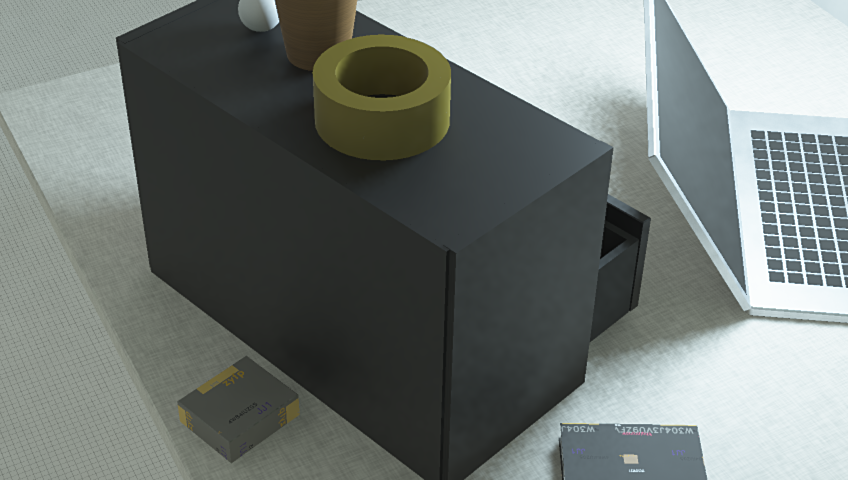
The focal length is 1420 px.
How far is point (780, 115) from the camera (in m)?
1.66
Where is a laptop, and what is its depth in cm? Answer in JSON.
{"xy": [750, 182], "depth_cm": 155.7}
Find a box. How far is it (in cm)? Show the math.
Position in the image: (238, 408)
Opposite edges: (198, 436), (277, 380)
Span in the image = sqrt((277 - 198)**2 + (436 - 380)**2) = 97 px
True span ~ 8.7 cm
Distance = focal length * true span / span in the image = 1420 * 8.7 / 97 = 127.4 cm
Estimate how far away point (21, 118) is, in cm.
165.1
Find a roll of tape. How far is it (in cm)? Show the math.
Position in the image: (382, 117)
Opposite edges: (314, 97), (449, 97)
Span in the image = 449 - 314 = 135 px
True span ~ 10.9 cm
Distance = focal length * true span / span in the image = 1420 * 10.9 / 135 = 114.7 cm
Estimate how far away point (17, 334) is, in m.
2.25
